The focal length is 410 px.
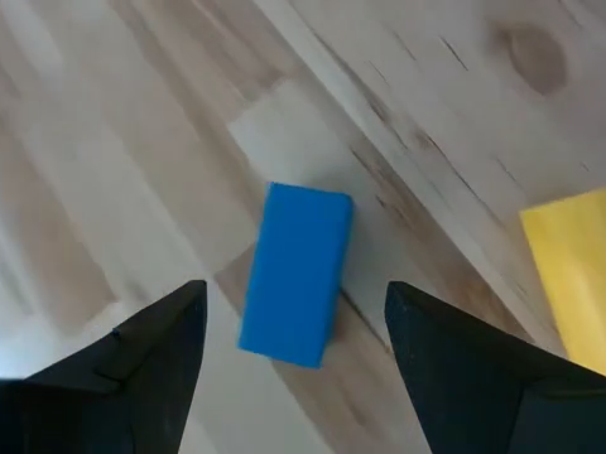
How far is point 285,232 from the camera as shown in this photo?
141 mm

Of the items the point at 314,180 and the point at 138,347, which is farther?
the point at 314,180

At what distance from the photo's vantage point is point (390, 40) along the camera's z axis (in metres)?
0.17

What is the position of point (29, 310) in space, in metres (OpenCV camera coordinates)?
(-0.135, 0.041, 0.189)

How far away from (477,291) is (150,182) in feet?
0.47

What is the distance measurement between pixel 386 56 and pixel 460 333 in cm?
12.5

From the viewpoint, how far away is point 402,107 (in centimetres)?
16.5

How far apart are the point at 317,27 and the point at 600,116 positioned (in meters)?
0.11

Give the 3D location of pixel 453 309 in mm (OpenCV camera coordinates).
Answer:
(33, 18, 92)

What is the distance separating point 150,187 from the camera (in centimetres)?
18.2

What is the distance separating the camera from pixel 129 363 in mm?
61

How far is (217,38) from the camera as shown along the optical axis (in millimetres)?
181

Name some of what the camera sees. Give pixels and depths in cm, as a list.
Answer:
- blue block (294,273): 13.9 cm

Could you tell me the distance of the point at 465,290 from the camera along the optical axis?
0.16 m

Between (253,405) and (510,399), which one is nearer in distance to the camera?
(510,399)

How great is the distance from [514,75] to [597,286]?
0.08m

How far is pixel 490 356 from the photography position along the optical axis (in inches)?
2.79

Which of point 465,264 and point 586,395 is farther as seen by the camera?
point 465,264
